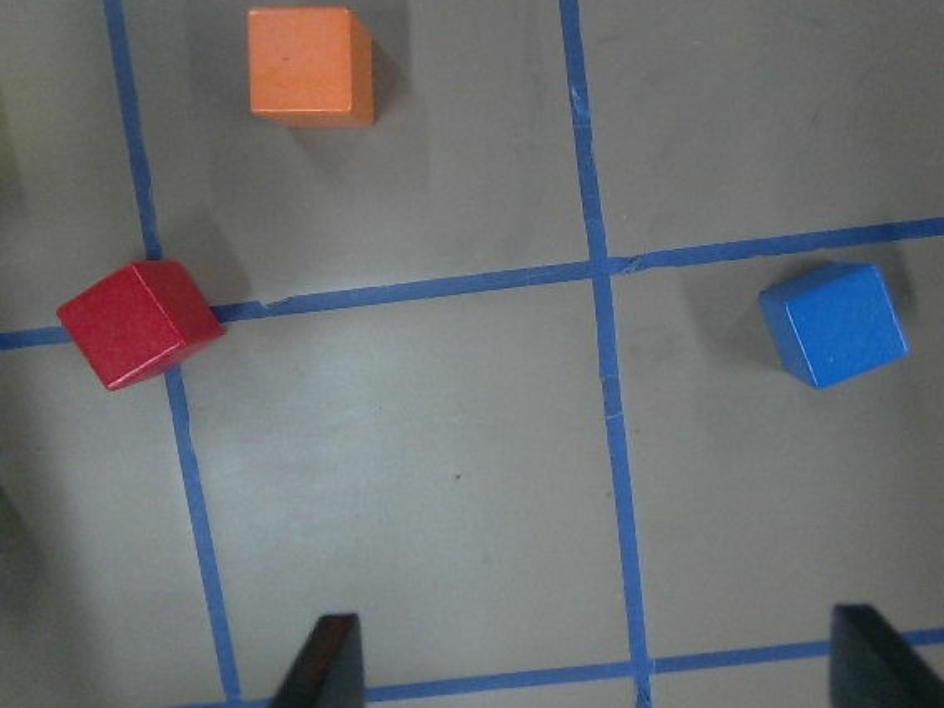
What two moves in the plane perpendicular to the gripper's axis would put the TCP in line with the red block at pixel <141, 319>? 0.208 m to the left, 0.047 m up.
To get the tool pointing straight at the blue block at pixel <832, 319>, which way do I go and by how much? 0.133 m to the right, 0.047 m up.
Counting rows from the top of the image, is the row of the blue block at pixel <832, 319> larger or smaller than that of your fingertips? Smaller.
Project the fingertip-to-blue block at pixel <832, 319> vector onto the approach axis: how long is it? 0.226 m.
